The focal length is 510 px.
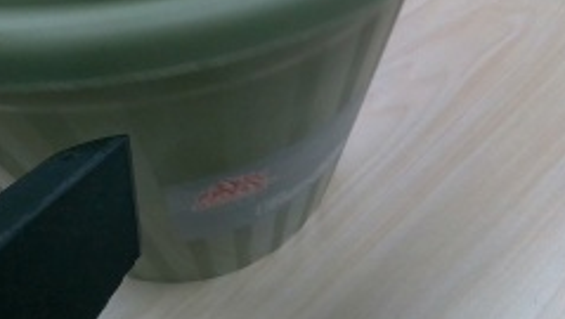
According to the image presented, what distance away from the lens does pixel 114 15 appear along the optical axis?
9.2 cm

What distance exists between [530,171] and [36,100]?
273 millimetres

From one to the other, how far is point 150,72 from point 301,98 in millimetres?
46

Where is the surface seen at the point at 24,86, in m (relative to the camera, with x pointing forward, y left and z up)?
(0.096, 0.046, 0.013)

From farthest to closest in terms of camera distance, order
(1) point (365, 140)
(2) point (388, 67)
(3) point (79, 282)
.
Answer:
1. (2) point (388, 67)
2. (1) point (365, 140)
3. (3) point (79, 282)

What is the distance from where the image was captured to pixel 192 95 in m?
0.117

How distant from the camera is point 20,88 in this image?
9.8 cm

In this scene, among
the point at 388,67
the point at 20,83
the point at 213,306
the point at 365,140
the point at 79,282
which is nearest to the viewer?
the point at 79,282

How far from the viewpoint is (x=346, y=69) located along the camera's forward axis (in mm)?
138

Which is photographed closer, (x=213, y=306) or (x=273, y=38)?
(x=273, y=38)

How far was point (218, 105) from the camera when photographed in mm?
122

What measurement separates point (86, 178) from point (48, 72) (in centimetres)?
3.0

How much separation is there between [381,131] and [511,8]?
0.158 metres

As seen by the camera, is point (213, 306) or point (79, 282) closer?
point (79, 282)

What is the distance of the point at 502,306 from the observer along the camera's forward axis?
0.258 metres

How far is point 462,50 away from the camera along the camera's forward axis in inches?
13.48

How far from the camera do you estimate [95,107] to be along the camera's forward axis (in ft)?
0.380

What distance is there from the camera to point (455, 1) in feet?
1.204

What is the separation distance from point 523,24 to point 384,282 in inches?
8.86

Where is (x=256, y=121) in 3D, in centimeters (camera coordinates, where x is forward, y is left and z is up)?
(13.3, 0.6, 1.0)

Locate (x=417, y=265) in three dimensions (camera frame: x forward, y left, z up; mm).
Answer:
(269, -71, -56)

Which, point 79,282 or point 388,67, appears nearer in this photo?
point 79,282

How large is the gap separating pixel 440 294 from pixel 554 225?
0.266 feet
